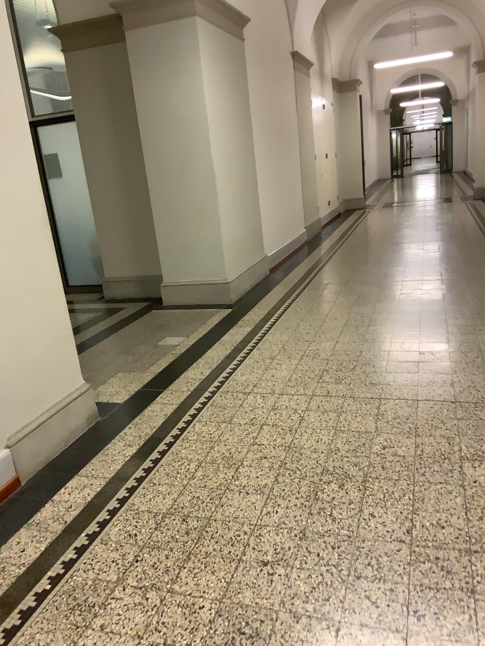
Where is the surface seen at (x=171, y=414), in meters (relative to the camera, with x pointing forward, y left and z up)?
(3.22, 0.42, -0.59)

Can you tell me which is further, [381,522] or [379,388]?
[379,388]

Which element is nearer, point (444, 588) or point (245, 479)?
point (444, 588)

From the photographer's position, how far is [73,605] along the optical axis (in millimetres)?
1856

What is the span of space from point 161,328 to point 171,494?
269 centimetres

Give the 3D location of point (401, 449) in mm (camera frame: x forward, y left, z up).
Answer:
(2576, -769, -640)

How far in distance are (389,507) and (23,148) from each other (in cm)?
242

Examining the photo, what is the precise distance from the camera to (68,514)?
235 cm

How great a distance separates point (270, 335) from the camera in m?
4.42

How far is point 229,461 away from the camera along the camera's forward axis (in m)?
2.63

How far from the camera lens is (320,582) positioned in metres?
1.84

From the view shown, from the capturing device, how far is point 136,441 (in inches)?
115

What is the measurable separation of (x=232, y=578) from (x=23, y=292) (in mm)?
1722

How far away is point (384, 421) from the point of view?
2.86 metres

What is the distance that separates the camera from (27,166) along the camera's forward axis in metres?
2.73

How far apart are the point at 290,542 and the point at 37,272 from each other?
1834 millimetres

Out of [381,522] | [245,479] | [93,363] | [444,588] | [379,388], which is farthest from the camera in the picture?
[93,363]

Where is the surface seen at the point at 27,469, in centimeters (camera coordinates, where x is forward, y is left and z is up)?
(269, 107, -77)

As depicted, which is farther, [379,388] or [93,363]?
[93,363]

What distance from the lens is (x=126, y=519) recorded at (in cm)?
227

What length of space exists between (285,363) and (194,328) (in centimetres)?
130

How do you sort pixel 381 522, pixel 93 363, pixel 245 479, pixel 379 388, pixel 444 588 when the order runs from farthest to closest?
pixel 93 363
pixel 379 388
pixel 245 479
pixel 381 522
pixel 444 588

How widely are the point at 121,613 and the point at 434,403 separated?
1969 mm
